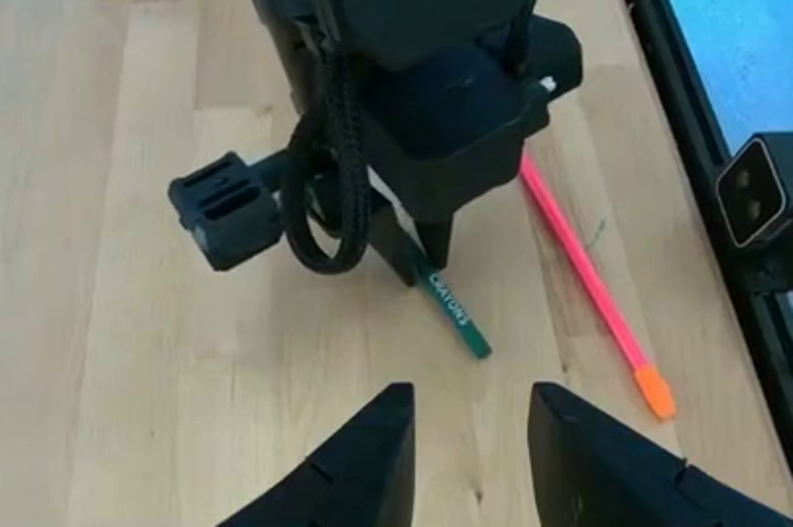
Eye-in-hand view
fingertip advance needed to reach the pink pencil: 0.181 m
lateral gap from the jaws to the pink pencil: right 0.106 m
